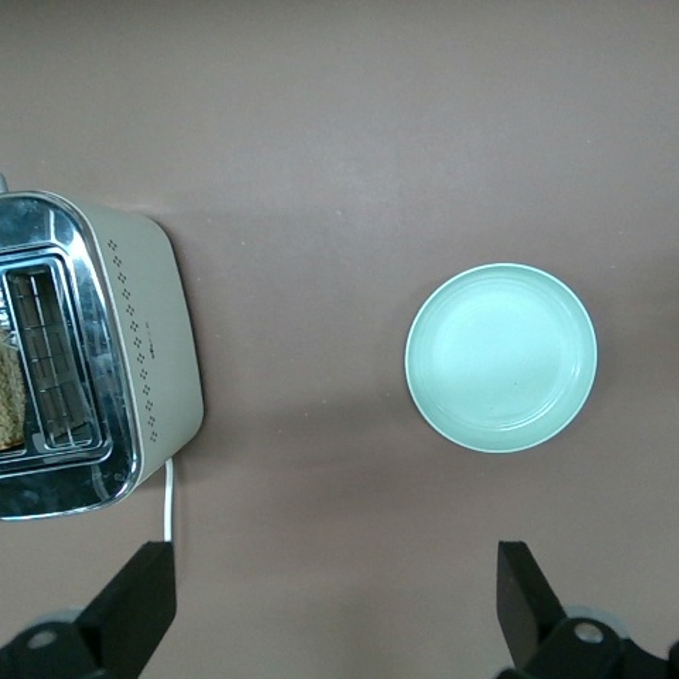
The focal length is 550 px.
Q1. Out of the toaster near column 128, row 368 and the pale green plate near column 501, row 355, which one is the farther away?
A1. The pale green plate

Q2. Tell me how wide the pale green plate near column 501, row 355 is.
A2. About 20.0 cm

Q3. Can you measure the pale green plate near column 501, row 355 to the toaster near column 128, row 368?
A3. About 36.5 cm

